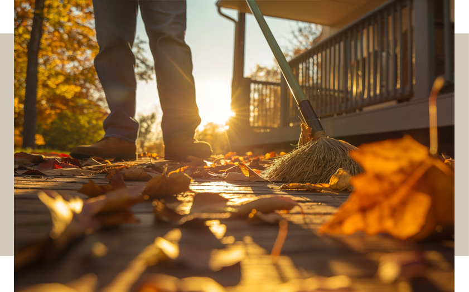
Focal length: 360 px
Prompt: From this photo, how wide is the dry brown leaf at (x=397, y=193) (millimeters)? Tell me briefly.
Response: Looks like 110 mm.

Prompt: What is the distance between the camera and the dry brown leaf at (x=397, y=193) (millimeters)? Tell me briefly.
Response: Maybe 390 mm.

